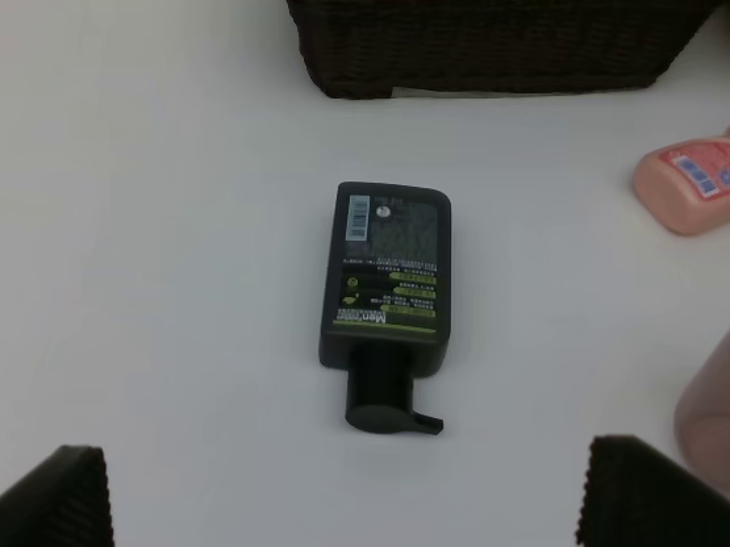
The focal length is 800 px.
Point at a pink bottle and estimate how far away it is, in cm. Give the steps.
Location: (692, 186)
Edge pixels: (683, 142), (696, 234)
Apparent size = √((696 - 683)² + (234 - 142)²) = 93 px
Physical size ≈ 5.5 cm
Depth = focal length × physical size / apparent size = 800 × 5.5 / 93 = 47.3 cm
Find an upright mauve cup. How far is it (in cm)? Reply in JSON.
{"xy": [713, 405], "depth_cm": 35.8}
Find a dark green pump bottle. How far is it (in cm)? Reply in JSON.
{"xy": [387, 295], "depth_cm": 39.8}
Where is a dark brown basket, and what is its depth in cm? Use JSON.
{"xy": [491, 29], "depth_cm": 47.2}
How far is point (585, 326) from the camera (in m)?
0.432
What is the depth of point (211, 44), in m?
0.553
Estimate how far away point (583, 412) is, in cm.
40.3
